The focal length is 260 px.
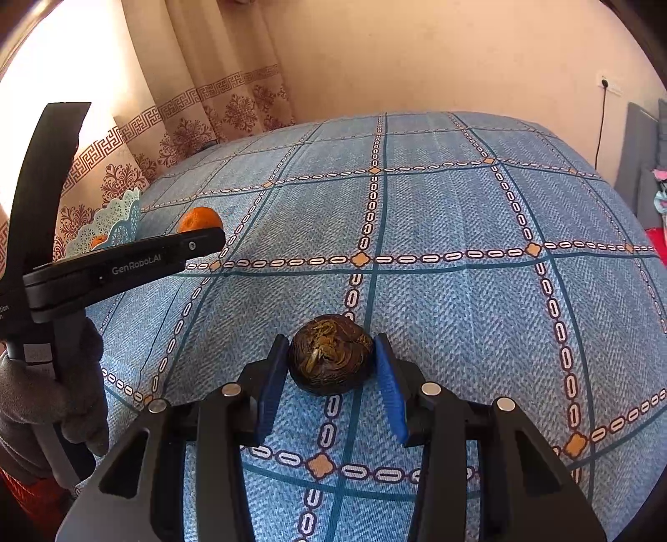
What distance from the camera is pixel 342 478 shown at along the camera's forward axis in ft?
0.29

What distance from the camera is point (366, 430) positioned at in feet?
0.34

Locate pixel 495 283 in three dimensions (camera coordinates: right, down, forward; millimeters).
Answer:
(100, 5, 134)

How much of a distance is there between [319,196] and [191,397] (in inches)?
8.16

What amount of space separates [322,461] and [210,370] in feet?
0.29

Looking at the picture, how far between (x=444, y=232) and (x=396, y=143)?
7.14 inches

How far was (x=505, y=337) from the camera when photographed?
112 millimetres

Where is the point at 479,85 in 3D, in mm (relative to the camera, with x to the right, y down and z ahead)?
(594, -762, 690)

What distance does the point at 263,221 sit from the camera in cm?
23.8

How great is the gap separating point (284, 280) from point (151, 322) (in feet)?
0.43

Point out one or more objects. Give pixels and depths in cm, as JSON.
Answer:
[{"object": "bedspread", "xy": [458, 292], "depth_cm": 13.9}, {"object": "basket", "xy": [121, 227], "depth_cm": 21.9}, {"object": "dark brown wrinkled round fruit", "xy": [330, 358], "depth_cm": 10.7}]

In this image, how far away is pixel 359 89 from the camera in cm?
87.0

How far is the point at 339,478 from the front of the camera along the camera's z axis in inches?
3.55

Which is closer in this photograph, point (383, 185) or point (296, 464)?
point (296, 464)

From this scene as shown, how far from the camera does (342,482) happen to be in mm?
88

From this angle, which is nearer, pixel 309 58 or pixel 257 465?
pixel 257 465

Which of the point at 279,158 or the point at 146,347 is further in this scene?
the point at 279,158

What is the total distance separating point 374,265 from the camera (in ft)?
0.56
